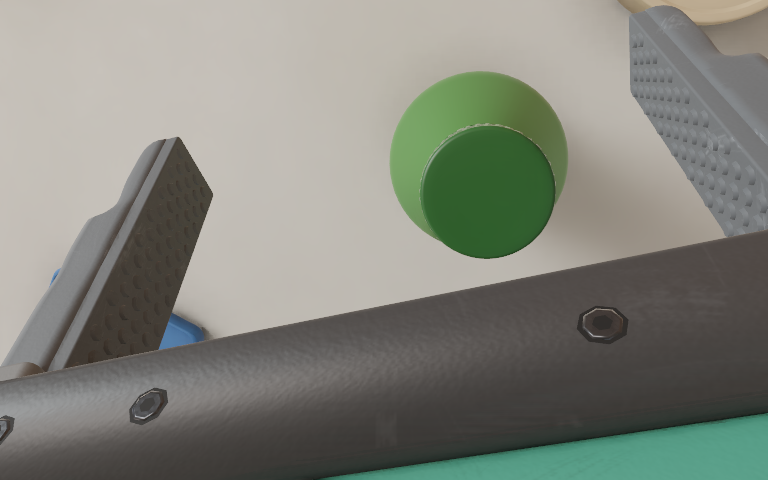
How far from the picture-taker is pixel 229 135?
421 mm

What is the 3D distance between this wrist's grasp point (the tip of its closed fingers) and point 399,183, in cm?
8.3

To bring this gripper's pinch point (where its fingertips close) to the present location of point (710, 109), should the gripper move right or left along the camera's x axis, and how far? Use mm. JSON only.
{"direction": "right", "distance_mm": 51}

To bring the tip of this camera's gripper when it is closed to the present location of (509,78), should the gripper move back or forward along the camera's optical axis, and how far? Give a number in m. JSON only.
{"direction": "forward", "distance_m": 0.077}

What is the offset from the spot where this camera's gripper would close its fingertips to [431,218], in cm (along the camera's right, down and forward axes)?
(0.8, 2.6, 0.2)

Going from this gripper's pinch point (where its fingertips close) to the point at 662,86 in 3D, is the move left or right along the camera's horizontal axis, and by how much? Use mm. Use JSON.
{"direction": "right", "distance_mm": 53}

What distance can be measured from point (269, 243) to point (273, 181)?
0.046 meters

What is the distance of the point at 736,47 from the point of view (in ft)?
1.210

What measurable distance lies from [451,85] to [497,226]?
0.092 m

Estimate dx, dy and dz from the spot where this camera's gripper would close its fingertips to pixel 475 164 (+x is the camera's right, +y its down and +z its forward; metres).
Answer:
(0.019, 0.013, -0.002)

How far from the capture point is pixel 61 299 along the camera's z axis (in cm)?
11.1

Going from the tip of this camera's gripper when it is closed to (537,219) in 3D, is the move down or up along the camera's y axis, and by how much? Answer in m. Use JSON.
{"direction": "down", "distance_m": 0.027}

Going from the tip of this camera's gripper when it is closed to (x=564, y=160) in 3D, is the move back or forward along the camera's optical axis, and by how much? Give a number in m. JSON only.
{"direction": "forward", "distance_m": 0.076}

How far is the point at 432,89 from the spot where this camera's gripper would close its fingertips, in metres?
0.086

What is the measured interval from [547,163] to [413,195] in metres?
0.080

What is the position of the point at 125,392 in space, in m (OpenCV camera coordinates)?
(-0.031, 0.018, 0.071)

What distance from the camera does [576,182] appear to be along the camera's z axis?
0.398 m

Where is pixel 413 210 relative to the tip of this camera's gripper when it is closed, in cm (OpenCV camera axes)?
(0.8, 2.0, 8.1)

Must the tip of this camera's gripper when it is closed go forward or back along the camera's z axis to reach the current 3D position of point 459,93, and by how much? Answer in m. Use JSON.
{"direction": "forward", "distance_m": 0.066}

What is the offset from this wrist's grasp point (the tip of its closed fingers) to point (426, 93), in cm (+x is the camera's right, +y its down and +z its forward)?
(1.3, -2.5, 8.1)
